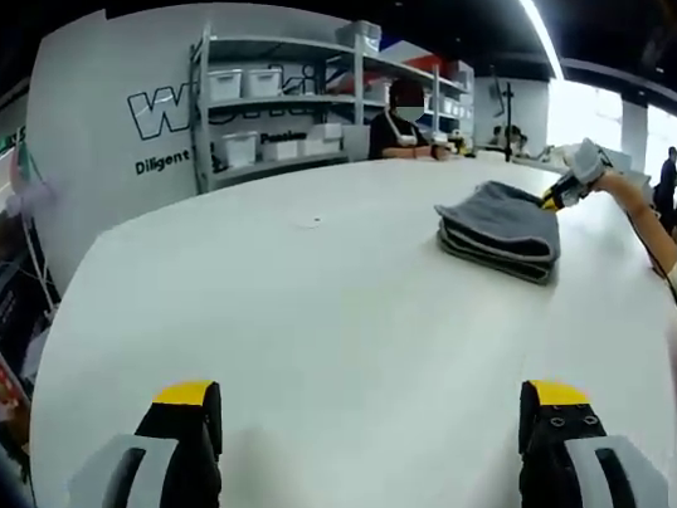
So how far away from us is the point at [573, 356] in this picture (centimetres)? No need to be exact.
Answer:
The depth is 13 cm.
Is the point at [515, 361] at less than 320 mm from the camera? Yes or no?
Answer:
Yes
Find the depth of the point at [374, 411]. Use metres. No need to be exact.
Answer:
The point at [374, 411] sits about 0.13 m away.
